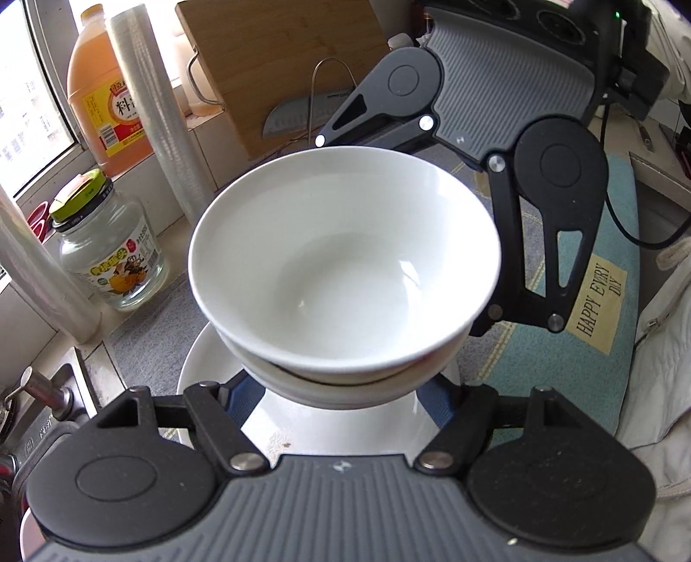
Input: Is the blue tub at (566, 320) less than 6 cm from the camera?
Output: Not in view.
Input: Give a pixel on any stacked bowls, and its distance along the optical axis in centimetres.
Output: (346, 277), 15 cm
Input: Estimate how far from the lens the white plate at (207, 368) is. Give it in centimetres. Round it.
Output: 21 cm.
